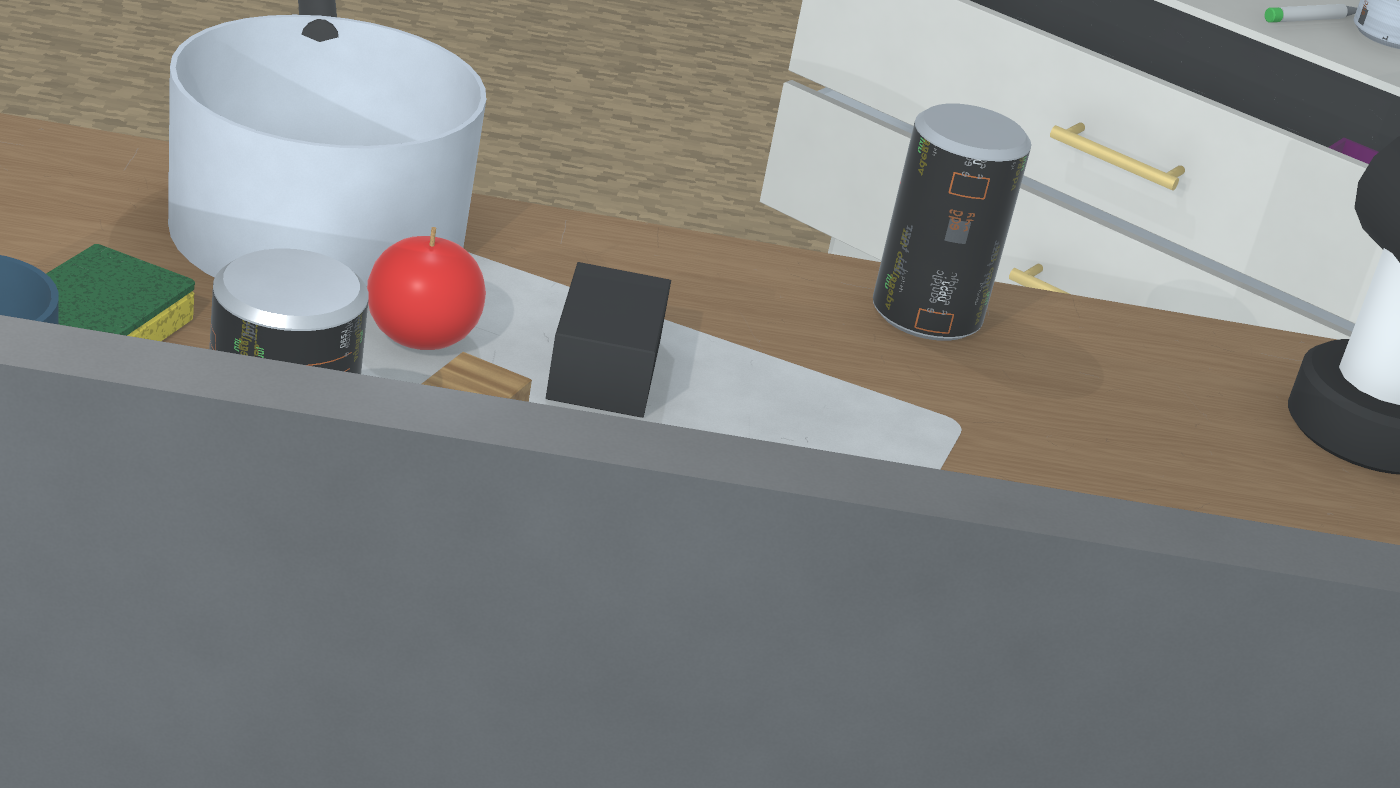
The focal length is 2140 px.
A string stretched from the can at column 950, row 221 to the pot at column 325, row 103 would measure 37.4 cm.
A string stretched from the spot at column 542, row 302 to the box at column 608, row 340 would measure 11.3 cm.
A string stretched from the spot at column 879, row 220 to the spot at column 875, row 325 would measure 70.9 cm.
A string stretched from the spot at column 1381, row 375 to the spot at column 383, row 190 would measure 55.2 cm.
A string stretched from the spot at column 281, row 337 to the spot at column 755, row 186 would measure 211.2 cm.
